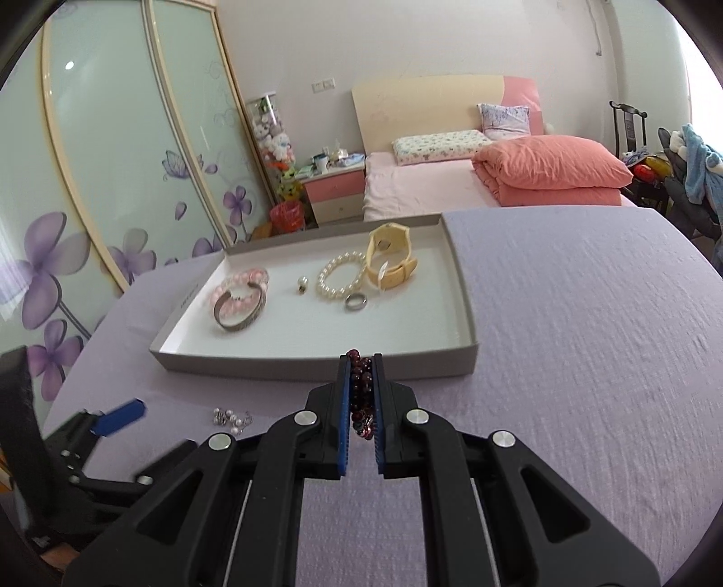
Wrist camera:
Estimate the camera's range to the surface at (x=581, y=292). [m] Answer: The depth is 0.217 meters.
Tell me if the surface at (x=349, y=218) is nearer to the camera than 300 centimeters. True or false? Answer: True.
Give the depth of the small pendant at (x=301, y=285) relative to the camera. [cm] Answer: 31.3 centimeters or so.
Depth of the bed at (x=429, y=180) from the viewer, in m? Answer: Approximately 1.330 meters.
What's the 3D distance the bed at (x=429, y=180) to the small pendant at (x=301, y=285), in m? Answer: The distance is about 1.241 meters.
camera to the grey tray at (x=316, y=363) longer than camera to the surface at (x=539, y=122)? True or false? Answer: False.
